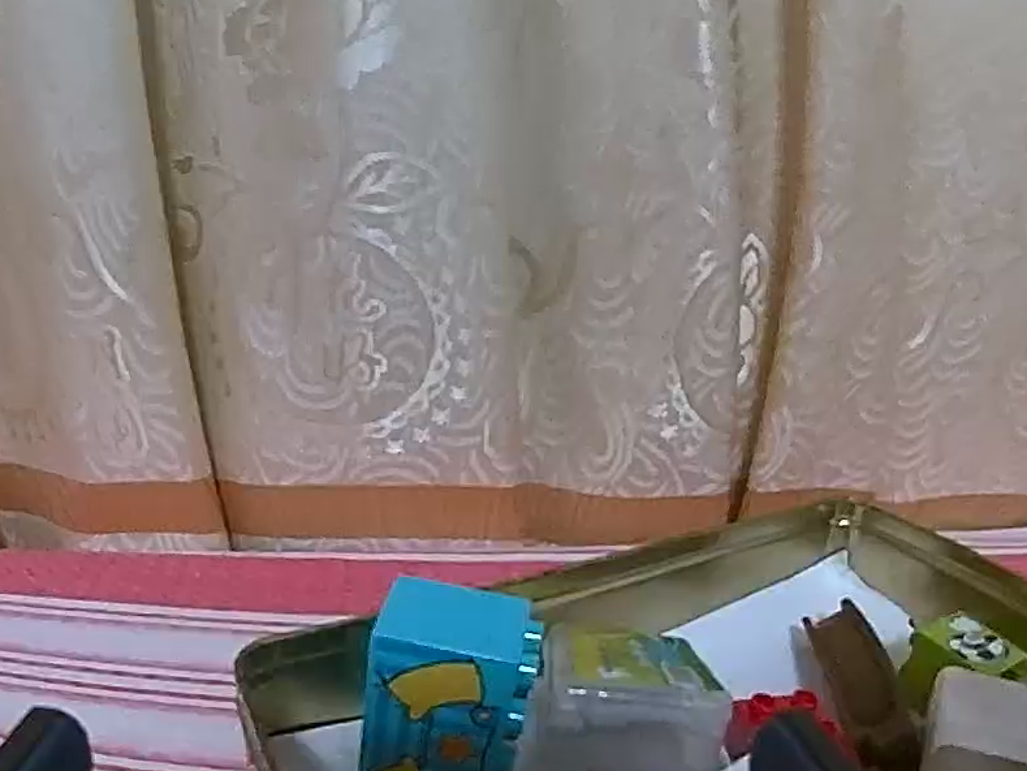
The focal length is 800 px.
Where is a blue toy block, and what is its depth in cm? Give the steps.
Pixel: (451, 653)
Edges: (365, 690), (525, 718)
Span in pixels = √((525 − 365)² + (718 − 690)²) = 162 px
Physical span ≈ 4.2 cm
Depth = focal length × physical span / span in pixels = 800 × 4.2 / 162 = 20.7 cm
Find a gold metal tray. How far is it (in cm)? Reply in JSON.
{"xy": [920, 564], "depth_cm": 30.0}
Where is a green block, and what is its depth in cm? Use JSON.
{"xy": [957, 641], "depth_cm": 24.1}
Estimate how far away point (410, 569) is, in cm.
38.4
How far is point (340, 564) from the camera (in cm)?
39.0
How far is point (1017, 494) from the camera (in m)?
0.41
